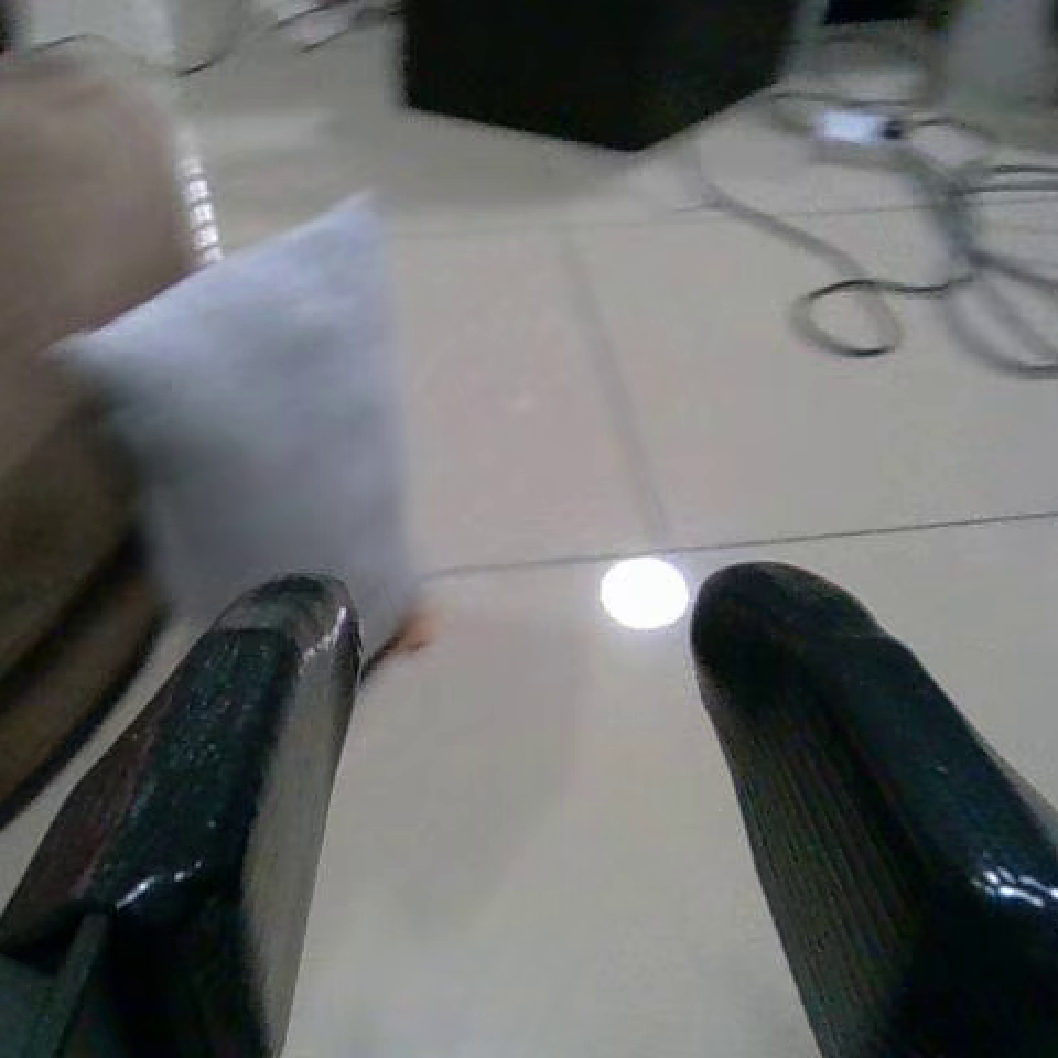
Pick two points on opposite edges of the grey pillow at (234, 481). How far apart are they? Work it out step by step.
True size ~ 19.7 cm
Edge pixels: (145, 521), (395, 411)
Size in pixels = sqrt((395 - 145)**2 + (521 - 411)**2) = 273 px
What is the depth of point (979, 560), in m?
0.917
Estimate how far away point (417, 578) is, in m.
0.814
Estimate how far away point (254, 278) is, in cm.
60.5
